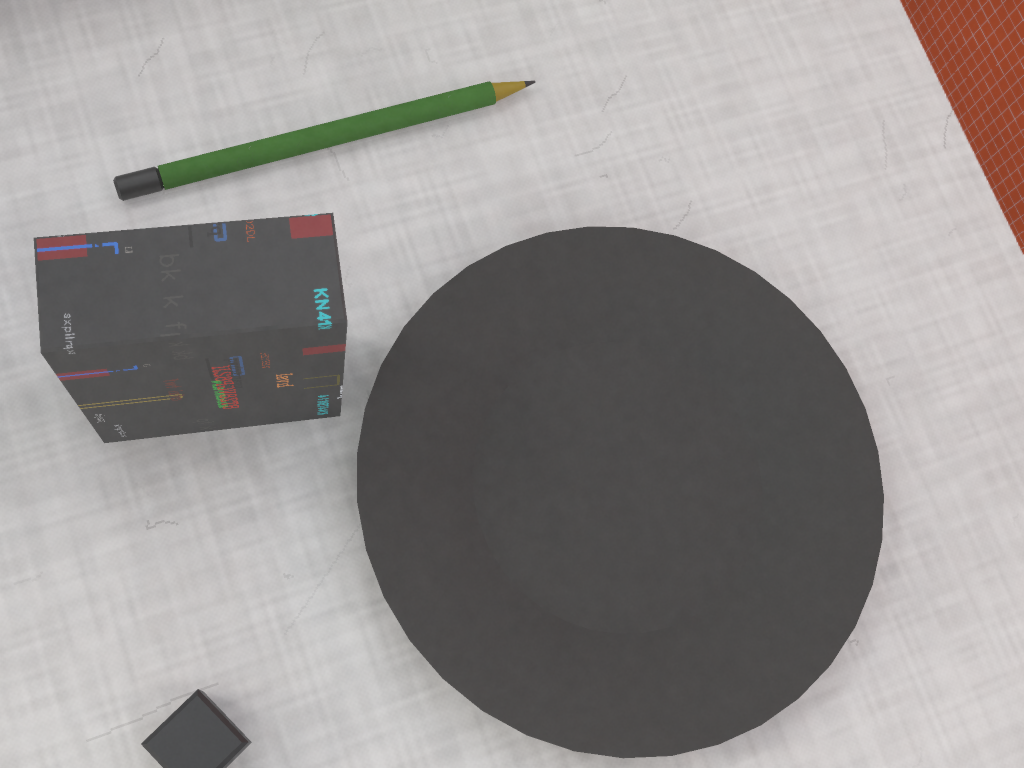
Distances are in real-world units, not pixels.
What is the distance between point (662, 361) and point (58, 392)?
19.4 cm

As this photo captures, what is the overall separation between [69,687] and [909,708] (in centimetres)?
26.0

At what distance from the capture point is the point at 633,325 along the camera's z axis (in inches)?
16.01

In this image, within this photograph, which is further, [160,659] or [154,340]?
[160,659]

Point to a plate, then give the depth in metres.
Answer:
[620, 492], 0.392 metres

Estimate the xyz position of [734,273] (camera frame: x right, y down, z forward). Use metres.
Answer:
(0.075, -0.037, 0.409)

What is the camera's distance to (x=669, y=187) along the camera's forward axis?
0.431 metres

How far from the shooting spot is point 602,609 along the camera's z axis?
0.381m

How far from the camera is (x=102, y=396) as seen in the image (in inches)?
12.94

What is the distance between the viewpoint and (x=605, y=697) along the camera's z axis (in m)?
0.366

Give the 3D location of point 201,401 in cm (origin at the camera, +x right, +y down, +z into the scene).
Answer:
(-8.9, 0.5, 34.8)

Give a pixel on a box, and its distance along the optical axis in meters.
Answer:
(195, 324), 0.295 meters

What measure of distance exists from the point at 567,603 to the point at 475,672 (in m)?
0.038

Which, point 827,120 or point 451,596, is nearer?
point 451,596

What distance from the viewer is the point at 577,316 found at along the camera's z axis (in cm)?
40.3

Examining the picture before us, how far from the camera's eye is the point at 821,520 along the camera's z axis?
0.393 meters

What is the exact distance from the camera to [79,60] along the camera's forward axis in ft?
1.345

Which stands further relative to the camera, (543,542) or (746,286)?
(746,286)

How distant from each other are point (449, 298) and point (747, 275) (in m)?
0.101
